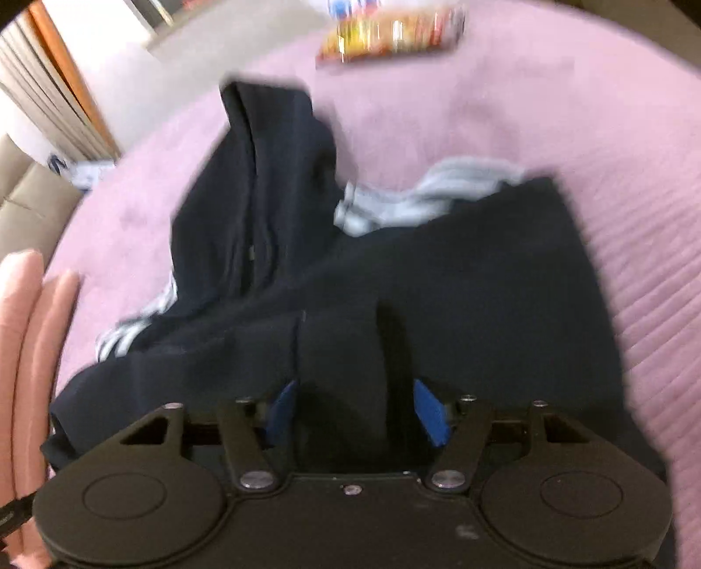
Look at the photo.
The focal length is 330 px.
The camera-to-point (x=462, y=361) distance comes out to 15.1 centimeters.
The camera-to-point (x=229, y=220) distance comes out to 33.4 centimeters.
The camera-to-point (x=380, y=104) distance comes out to 37.4 centimeters.
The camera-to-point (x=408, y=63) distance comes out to 41.9 centimeters.
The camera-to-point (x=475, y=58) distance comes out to 36.8 centimeters.
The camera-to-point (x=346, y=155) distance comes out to 34.2 centimeters.
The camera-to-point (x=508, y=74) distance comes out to 32.4 centimeters.
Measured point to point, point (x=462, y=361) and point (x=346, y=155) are 28.3 centimeters apart.
